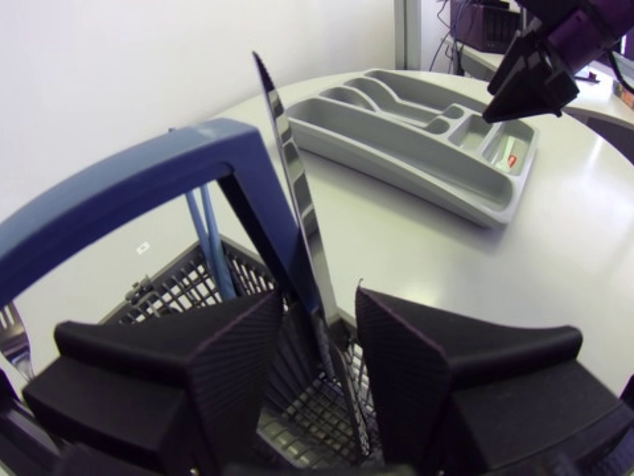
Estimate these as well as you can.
The blue handle at (106,185) is at a depth of 1.8 inches.
The estimated depth of pixel (242,189) from the camera is 2.8 inches.
Straight-line distance, pixel (332,255) to pixel (322,284): 7.9 inches.
